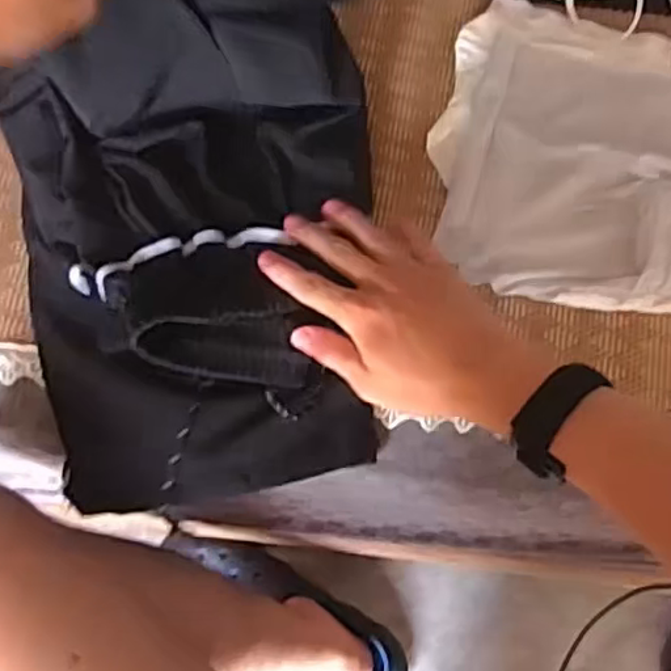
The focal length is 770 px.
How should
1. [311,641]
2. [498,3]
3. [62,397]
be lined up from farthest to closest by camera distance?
[311,641] > [498,3] > [62,397]

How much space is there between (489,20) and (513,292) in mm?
236

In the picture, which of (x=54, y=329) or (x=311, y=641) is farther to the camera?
(x=311, y=641)

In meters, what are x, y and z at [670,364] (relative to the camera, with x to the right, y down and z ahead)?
(0.237, 0.021, 0.515)

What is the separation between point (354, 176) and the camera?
0.550 m

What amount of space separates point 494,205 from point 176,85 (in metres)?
0.238

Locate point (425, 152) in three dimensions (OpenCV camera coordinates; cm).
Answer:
(7.1, -13.9, 58.7)

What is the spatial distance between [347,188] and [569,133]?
0.176 meters

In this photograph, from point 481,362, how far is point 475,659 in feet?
1.785

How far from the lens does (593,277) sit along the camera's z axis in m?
0.521

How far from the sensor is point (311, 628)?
0.744 metres

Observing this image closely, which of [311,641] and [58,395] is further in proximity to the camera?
[311,641]

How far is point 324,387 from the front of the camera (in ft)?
1.733

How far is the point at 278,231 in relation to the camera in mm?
553

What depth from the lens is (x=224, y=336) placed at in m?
0.522

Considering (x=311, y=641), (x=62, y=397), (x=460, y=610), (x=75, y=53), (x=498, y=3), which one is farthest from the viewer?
(x=460, y=610)

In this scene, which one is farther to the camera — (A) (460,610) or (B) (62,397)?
(A) (460,610)

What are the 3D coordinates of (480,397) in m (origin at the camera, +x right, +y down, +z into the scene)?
(0.085, 0.036, 0.435)

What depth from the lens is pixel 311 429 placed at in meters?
0.524

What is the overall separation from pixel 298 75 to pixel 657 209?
270 millimetres

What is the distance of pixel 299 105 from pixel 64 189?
0.563ft

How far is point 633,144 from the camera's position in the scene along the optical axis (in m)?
0.554

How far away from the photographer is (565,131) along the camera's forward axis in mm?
566
